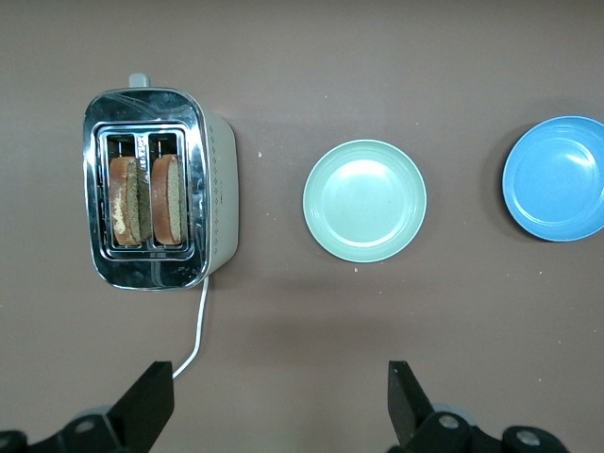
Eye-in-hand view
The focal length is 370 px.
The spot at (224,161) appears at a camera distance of fifty-two centimetres.
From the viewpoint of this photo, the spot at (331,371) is sixty-five centimetres away.
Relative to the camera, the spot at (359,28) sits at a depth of fifty-eight centimetres.
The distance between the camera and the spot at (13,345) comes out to sixty-seven centimetres.
